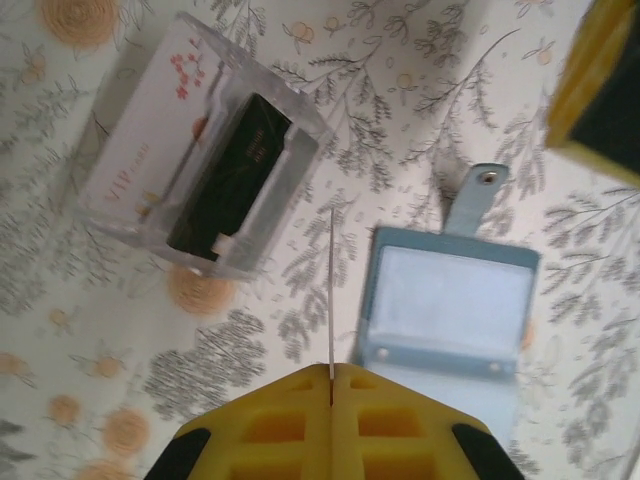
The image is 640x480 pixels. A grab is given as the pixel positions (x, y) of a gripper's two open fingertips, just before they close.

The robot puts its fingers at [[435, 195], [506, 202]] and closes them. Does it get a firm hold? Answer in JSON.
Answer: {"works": true}

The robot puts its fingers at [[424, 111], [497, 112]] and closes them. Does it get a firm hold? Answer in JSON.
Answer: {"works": false, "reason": "misses"}

